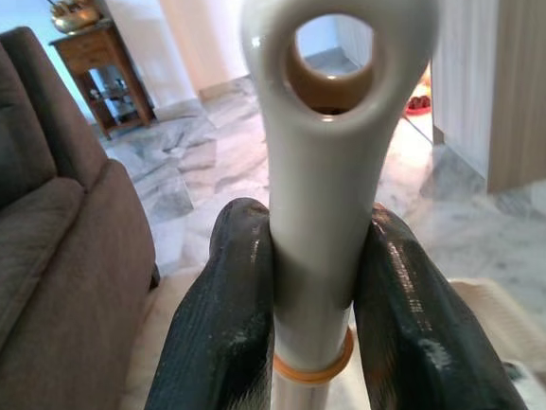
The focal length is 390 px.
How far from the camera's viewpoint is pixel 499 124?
1066mm

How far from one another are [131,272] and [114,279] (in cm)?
9.3

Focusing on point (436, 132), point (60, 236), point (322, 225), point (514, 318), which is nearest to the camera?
point (322, 225)

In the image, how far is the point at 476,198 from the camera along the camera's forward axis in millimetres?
1207

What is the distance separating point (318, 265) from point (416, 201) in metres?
1.287

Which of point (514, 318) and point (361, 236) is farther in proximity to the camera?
point (514, 318)

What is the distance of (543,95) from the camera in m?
1.021

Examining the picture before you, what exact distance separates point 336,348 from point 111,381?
2.829ft

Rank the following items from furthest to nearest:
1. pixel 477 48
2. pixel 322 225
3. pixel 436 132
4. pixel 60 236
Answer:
pixel 436 132
pixel 477 48
pixel 60 236
pixel 322 225

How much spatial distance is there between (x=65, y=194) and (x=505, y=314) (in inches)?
32.84

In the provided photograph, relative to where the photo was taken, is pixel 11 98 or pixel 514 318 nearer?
pixel 514 318

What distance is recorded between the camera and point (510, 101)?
102.5 centimetres

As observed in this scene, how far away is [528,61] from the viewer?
0.960m

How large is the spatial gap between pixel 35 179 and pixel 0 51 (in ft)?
0.876

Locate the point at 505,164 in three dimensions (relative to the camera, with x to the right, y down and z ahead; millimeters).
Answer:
(701, -123, 1145)

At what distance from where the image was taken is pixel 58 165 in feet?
2.923

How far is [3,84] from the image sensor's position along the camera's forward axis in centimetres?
80.5

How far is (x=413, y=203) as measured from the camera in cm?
127.1

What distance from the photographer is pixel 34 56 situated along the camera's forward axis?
87.7 centimetres

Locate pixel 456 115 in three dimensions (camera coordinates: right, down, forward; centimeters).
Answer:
(61.2, -29.7, 127.1)

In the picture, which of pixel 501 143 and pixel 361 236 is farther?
pixel 501 143

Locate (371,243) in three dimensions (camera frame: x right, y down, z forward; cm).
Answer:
(2.0, 0.8, 8.0)

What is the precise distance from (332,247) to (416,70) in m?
0.036
